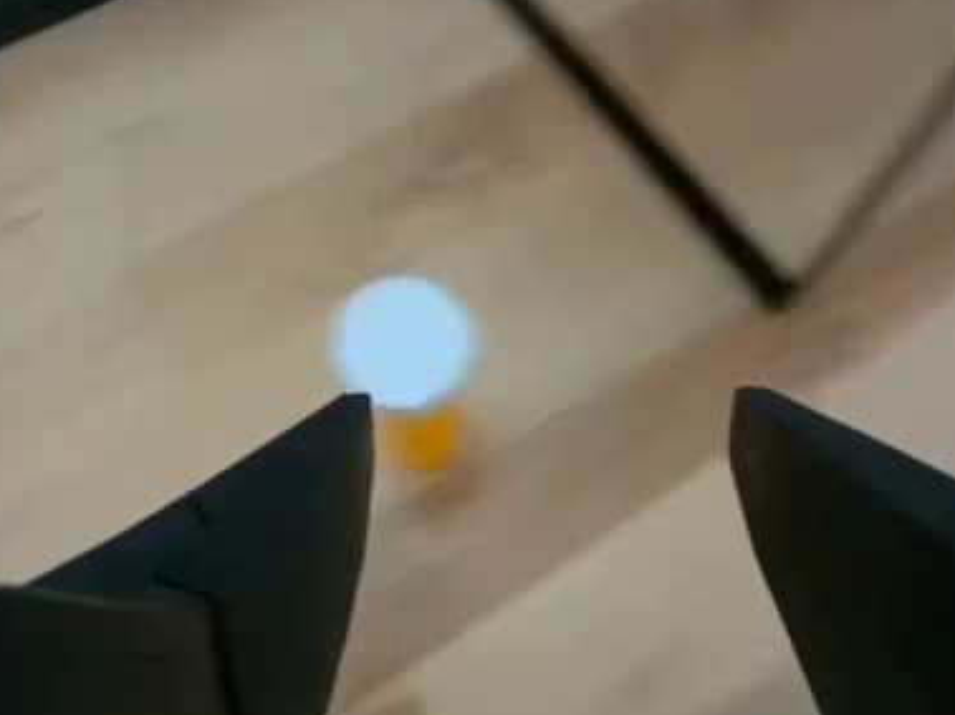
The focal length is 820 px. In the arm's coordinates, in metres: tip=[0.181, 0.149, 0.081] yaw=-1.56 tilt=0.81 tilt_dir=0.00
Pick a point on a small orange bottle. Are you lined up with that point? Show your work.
Small orange bottle: pixel (413, 370)
Where the gripper would land if it went straight down: (514, 545)
Offset right in the picture ~ -0.022 m
Offset up in the picture ~ 0.021 m
Picture right, in the arm's axes = (cos(yaw), sin(yaw)) = (cos(-1.56), sin(-1.56)) = (0.011, -1.000)
Picture up, in the arm's axes = (-sin(yaw), cos(yaw)) = (1.000, 0.011)
Move = offset right * picture right + offset up * picture up = -0.022 * (0.011, -1.000) + 0.021 * (1.000, 0.011) = (0.021, 0.022) m
Target = tip + move = (0.181, 0.149) + (0.021, 0.022) = (0.202, 0.171) m
Distance to move = sqrt(0.021**2 + 0.022**2) = 0.030 m
Lined up (within 0.02 m)? 0.030 >= 0.02, so no
